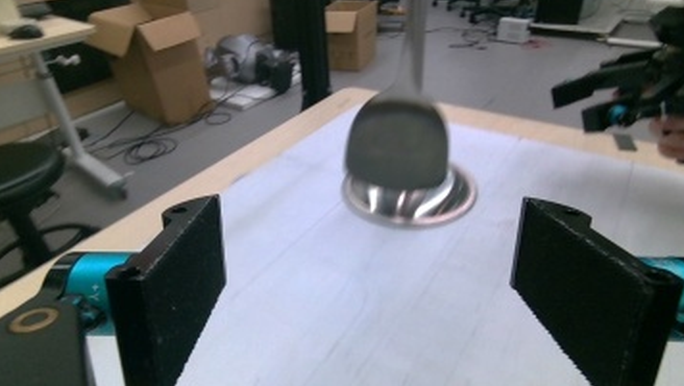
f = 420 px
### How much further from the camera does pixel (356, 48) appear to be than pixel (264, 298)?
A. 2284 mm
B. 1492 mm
A.

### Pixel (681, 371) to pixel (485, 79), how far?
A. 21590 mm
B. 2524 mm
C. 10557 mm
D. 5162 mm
B.

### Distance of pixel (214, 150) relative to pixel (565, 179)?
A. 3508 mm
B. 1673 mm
B.

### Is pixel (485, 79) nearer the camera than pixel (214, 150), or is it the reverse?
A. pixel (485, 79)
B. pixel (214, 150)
B.

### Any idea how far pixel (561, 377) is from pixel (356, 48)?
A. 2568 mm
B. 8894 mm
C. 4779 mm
A.

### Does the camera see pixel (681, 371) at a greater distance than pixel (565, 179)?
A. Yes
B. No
B.

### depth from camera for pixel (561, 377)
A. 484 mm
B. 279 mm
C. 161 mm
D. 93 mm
B.

